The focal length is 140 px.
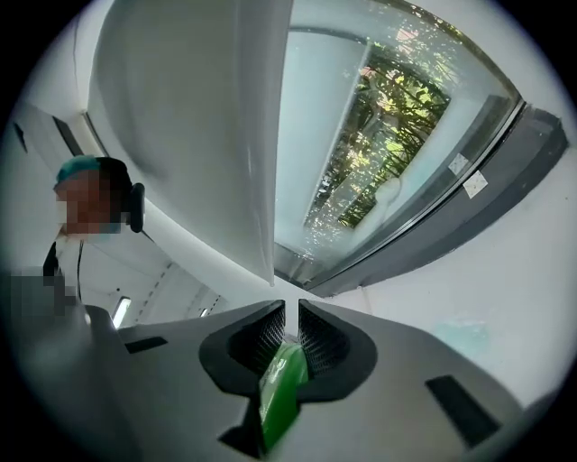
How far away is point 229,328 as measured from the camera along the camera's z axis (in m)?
0.054

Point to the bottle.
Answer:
(282, 389)

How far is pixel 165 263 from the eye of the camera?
2446mm

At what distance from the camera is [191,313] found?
12.495 ft

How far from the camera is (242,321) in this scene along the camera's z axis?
0.063 m

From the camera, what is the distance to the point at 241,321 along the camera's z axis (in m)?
0.063
